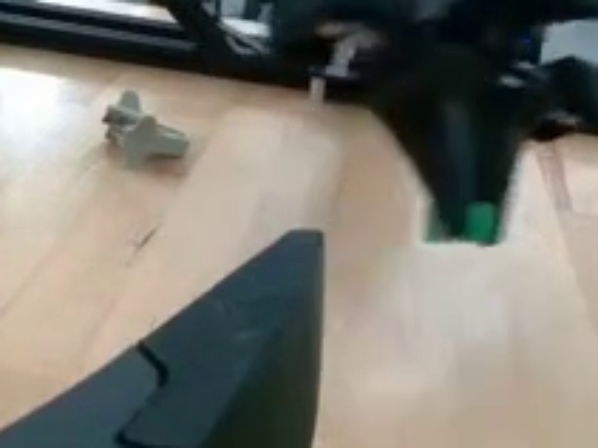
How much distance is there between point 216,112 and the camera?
0.681 metres

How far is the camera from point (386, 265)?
508mm

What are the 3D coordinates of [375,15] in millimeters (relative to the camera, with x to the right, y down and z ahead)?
(32, -86, 372)

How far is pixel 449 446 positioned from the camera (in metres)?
0.378

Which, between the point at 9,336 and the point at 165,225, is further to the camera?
the point at 165,225

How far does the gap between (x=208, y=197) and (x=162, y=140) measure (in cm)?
5.7

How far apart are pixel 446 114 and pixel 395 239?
0.146 m

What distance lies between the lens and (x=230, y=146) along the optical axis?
24.76 inches

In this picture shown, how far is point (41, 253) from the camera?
1.567 feet

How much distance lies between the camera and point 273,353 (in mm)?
81

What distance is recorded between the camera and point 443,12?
375 mm

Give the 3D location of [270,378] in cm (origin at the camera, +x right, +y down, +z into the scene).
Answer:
(-0.2, 1.3, 8.1)

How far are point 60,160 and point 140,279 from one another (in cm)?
14.9

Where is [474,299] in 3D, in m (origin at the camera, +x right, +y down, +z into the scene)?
(0.093, 0.039, 0.483)

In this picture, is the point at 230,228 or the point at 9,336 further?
the point at 230,228

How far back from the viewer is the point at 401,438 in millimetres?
381

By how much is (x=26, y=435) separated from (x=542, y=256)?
19.56 inches

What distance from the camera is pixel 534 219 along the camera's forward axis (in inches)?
22.74

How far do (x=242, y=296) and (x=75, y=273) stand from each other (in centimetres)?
39.0

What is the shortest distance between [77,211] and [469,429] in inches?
9.89
